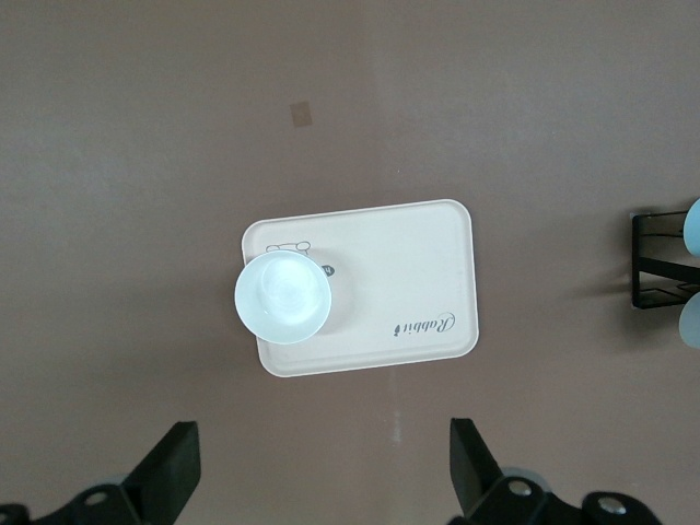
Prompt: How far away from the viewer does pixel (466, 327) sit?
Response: 594 mm

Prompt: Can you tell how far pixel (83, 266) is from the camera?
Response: 572 mm

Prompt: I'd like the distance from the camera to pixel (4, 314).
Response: 581 mm

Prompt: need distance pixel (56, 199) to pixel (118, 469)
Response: 397 mm

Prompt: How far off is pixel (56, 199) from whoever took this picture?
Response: 557 mm

